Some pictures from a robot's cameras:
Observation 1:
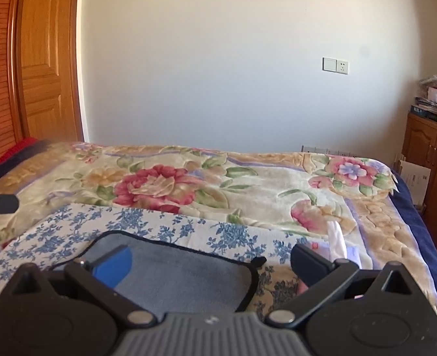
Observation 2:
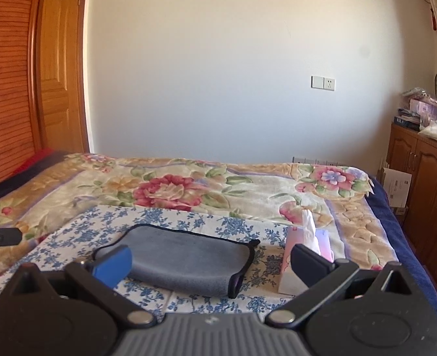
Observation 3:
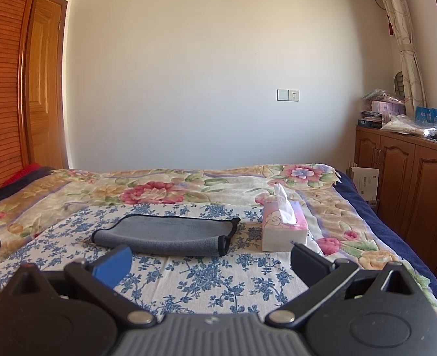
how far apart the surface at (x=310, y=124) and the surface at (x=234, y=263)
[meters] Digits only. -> 1.550
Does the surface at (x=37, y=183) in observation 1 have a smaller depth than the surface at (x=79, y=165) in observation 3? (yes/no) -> Yes
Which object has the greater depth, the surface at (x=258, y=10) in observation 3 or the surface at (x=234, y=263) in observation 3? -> surface at (x=258, y=10) in observation 3
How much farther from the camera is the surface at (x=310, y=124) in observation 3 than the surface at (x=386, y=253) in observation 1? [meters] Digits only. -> 1.308
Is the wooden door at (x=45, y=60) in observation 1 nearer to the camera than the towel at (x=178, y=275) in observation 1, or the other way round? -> towel
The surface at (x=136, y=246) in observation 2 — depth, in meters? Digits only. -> 0.477
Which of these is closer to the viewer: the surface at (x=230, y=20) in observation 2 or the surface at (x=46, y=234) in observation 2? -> surface at (x=46, y=234) in observation 2
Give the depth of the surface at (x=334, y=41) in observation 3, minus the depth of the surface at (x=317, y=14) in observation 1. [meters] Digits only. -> 0.369
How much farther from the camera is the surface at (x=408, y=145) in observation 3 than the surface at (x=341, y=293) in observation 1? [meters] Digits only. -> 0.924
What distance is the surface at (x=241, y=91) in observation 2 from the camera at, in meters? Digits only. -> 1.584
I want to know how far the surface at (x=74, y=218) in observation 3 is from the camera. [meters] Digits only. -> 0.608
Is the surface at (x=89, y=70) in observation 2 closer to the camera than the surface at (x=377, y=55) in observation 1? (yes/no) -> No
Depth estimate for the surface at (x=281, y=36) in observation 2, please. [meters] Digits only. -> 1.386
